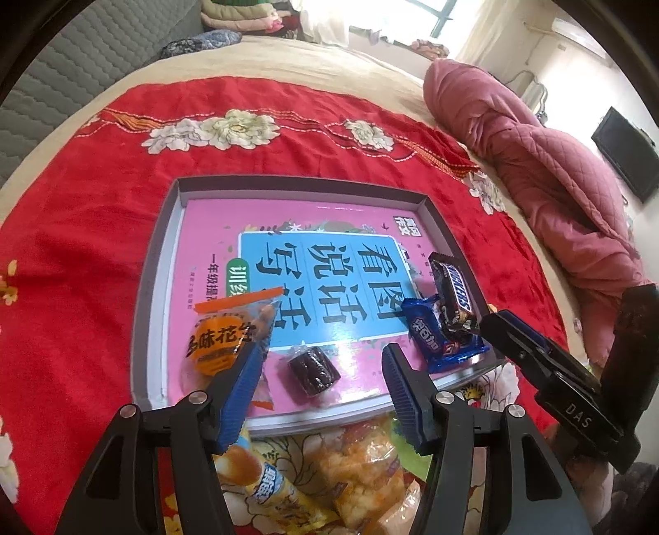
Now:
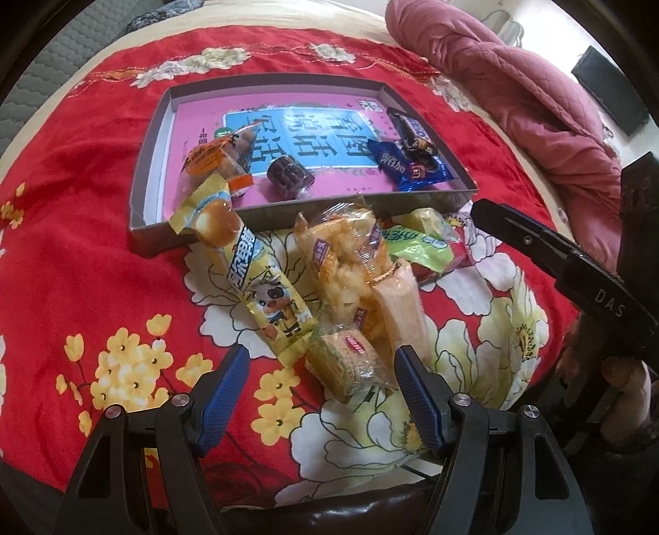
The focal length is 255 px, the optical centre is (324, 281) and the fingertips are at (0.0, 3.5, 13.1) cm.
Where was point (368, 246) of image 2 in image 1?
[384, 477]
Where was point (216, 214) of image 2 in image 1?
[237, 462]
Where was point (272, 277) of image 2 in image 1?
[291, 502]
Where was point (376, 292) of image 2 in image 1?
[382, 525]
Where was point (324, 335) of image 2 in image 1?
out of view
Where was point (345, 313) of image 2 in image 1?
[352, 522]
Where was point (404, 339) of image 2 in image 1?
out of view
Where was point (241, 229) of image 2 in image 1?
[262, 473]
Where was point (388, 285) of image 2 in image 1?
[394, 517]
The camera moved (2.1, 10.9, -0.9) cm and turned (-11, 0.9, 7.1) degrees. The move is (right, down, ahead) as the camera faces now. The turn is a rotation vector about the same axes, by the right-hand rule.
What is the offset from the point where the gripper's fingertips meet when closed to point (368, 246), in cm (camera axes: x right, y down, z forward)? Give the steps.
Match in image 1: (384, 477)
Lens distortion: too large to triangulate
Estimated depth ≈ 14.7 cm
Right of the camera = (x - centre x) * depth / focal length = (368 - 324) * 14.7 / 255 = 2.5 cm
Down from the camera = (y - centre y) * depth / focal length = (246 - 281) * 14.7 / 255 = -2.0 cm
Offset = (right, down, depth) - fingertips = (2.5, -2.0, 14.7) - (0.0, 3.5, 13.1) = (2.5, -5.5, 1.6) cm
Between the fingers? no
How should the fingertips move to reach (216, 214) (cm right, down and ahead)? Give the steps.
Match in image 1: (237, 462)
Lens distortion: too large to triangulate
Estimated depth ≈ 12.1 cm
Right of the camera ≈ -5.6 cm
Down from the camera ≈ -3.5 cm
Offset = (right, down, depth) - fingertips = (-5.6, -3.5, 12.1) - (0.0, 3.5, 13.1) = (-5.6, -7.0, -1.0) cm
Between the fingers? no
